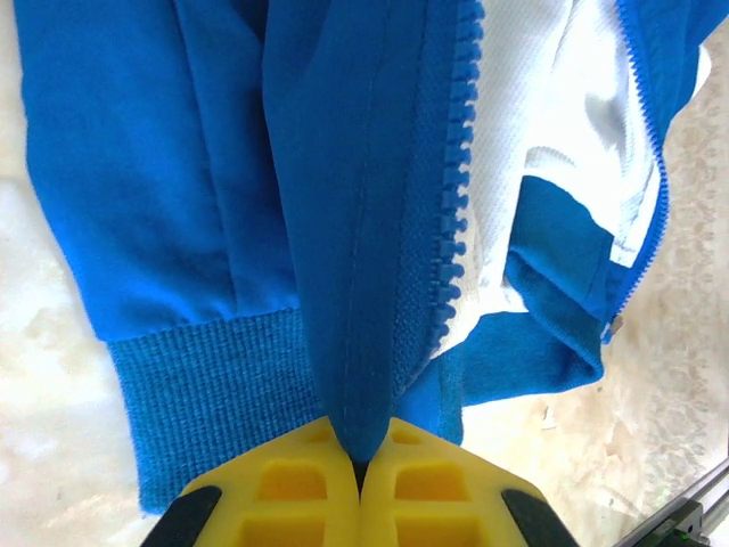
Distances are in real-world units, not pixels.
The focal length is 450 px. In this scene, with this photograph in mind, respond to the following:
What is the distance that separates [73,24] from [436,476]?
114 millimetres

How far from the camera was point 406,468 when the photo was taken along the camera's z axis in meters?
0.072

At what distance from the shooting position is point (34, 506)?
100mm

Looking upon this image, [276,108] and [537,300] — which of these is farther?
[537,300]

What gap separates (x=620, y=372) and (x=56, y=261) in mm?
344

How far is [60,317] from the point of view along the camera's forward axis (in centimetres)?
10.2

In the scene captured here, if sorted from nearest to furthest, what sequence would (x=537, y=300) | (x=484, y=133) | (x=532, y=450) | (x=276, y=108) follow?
(x=276, y=108) < (x=484, y=133) < (x=537, y=300) < (x=532, y=450)

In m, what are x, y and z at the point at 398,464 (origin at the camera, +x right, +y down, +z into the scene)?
(0.007, 0.030, 0.072)

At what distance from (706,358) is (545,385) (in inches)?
14.62

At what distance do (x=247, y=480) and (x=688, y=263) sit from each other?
49.1cm

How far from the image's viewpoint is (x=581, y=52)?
8.23 inches

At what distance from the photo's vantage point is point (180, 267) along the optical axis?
105 mm

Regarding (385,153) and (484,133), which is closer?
(385,153)

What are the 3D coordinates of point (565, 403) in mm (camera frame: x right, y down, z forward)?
(124, 75, 265)

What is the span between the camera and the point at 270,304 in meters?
0.116

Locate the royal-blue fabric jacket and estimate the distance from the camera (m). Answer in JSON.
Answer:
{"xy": [171, 171], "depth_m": 0.103}

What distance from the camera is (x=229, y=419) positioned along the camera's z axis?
116mm

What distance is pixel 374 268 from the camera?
0.238 feet
